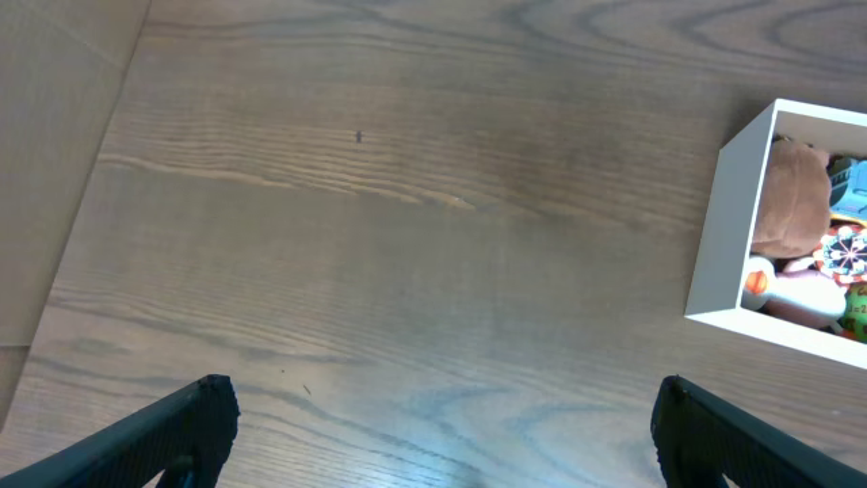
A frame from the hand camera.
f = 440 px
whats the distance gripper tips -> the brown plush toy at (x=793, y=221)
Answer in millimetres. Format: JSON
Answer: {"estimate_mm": 412}
